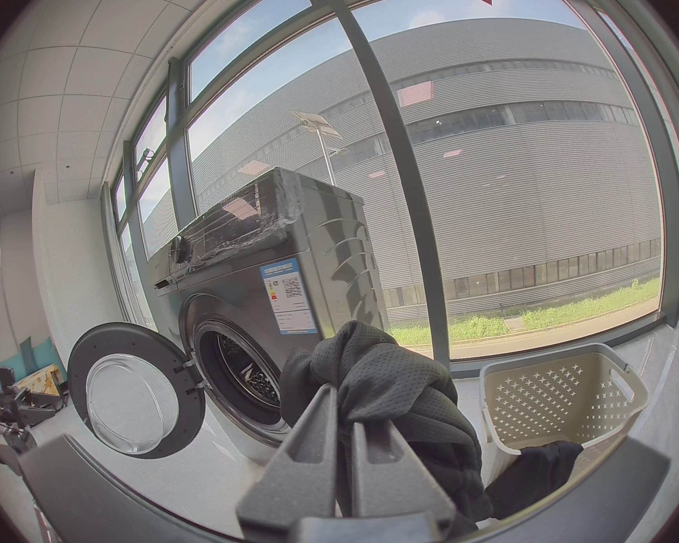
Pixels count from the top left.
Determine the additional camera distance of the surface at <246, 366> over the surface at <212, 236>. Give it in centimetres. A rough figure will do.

32

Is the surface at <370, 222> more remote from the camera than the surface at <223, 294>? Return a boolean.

True

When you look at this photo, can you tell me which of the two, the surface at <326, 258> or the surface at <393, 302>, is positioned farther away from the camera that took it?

surface at <393, 302>

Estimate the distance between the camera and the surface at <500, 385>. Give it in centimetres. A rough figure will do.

39

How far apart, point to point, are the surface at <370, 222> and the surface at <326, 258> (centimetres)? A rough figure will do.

60

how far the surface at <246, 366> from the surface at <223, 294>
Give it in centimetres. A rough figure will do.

43

